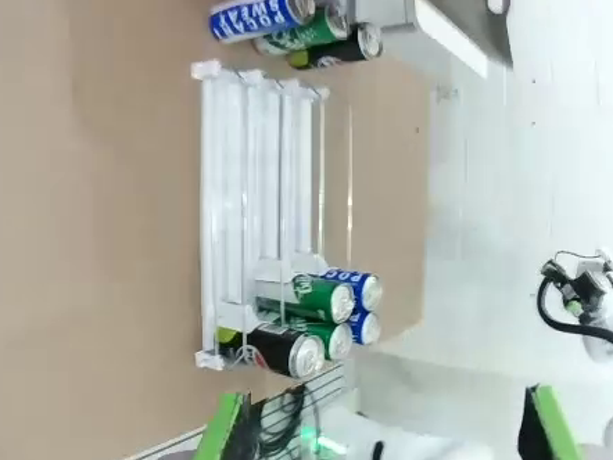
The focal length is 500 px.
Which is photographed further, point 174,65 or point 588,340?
point 588,340

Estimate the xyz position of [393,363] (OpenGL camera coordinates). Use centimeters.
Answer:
(40.8, -62.9, -228.6)

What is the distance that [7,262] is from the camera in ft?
1.371

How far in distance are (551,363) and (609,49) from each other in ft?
4.163

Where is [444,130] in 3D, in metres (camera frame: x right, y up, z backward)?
(0.596, 0.432, -2.095)

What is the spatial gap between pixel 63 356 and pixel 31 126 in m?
0.234

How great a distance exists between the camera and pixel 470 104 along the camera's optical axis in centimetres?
201.2

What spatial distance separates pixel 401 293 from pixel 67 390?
761 mm

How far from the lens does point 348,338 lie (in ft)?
2.117

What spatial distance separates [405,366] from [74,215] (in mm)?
1998

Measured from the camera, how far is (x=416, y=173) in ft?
3.580

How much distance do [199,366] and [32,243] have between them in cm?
27.4

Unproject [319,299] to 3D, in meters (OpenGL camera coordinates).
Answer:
(0.016, -0.087, -0.620)

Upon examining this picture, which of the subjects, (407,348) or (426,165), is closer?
(426,165)

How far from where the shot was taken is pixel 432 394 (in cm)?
214.5

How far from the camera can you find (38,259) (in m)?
0.444

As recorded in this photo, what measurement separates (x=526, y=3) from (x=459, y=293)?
50.27 inches

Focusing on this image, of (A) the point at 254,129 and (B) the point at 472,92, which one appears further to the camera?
(B) the point at 472,92

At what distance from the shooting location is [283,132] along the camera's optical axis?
28.32 inches

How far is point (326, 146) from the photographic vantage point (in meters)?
0.815

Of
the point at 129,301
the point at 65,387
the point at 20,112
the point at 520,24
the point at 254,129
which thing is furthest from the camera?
the point at 520,24

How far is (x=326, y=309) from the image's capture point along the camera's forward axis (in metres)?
0.611

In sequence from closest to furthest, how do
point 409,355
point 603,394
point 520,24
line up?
1. point 603,394
2. point 520,24
3. point 409,355
